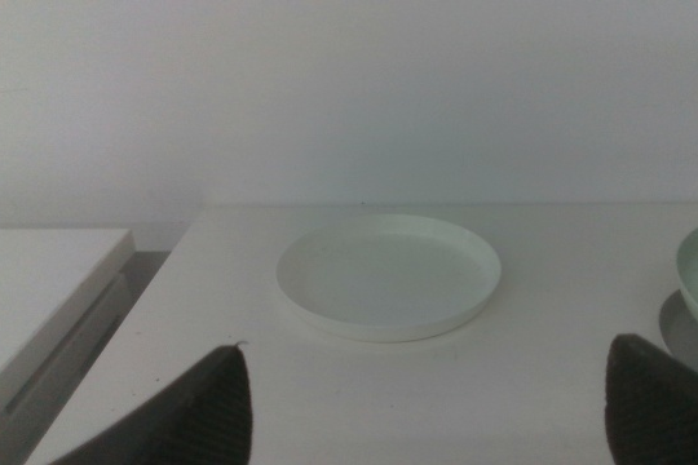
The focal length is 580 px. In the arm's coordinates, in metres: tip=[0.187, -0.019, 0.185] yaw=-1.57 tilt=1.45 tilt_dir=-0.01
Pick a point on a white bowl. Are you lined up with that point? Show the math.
White bowl: pixel (389, 274)
Spot straight below the gripper: below the picture
Offset right in the picture ≈ -0.011 m
Offset up in the picture ≈ 0.336 m
Picture right, in the arm's axes = (cos(yaw), sin(yaw)) = (cos(-1.57), sin(-1.57)) = (0.001, -1.000)
Picture up, in the arm's axes = (-sin(yaw), cos(yaw)) = (1.000, 0.001)
Move = offset right · picture right + offset up · picture up = -0.011 · (0.001, -1.000) + 0.336 · (1.000, 0.001) = (0.336, 0.011) m
New position = tip + move = (0.187, -0.019) + (0.336, 0.011) = (0.523, -0.008) m
Distance to move = √(0.336² + 0.011²) = 0.336 m
Lined up (within 0.02 m)? 0.336 ≥ 0.02, so no
